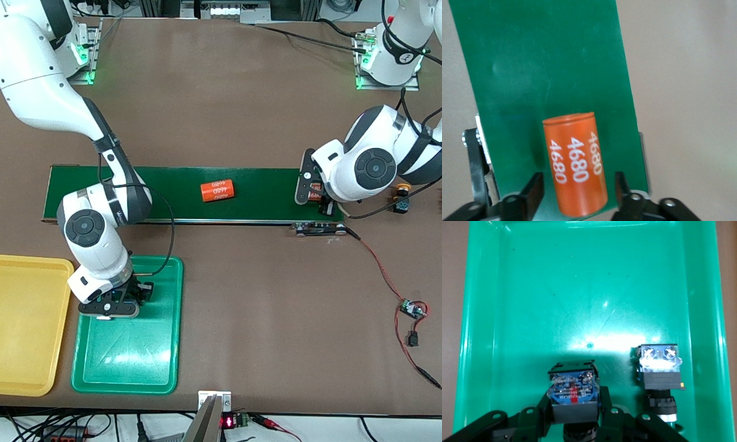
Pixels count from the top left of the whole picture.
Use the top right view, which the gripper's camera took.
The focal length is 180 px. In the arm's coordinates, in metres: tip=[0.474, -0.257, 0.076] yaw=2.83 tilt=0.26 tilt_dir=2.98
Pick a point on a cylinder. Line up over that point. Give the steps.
Cylinder: at (576, 163)
Spot straight below the gripper: (579, 179)
Offset right in the image ≈ -0.007 m
Offset up in the image ≈ 0.025 m
Image right, in the arm's axes = (cos(yaw), sin(yaw)) = (cos(2.83), sin(2.83)) = (-0.952, 0.307)
Image up, in the arm's axes = (-sin(yaw), cos(yaw)) = (-0.307, -0.952)
Move = offset right · image right + offset up · image up = -0.007 · (-0.952, 0.307) + 0.025 · (-0.307, -0.952) = (-0.001, -0.026) m
Target = tip + move = (0.474, -0.257) + (-0.001, -0.026) = (0.473, -0.283) m
Length of the move = √((-0.001)² + (-0.026)²) = 0.026 m
Lined up to begin with (within 0.02 m)? 0.026 ≥ 0.02, so no
